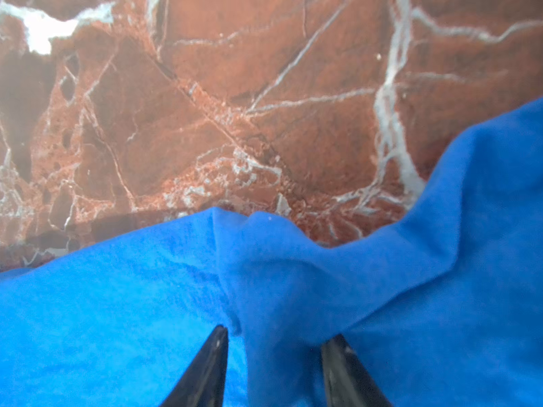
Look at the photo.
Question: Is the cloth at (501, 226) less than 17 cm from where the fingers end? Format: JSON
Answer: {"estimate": true}

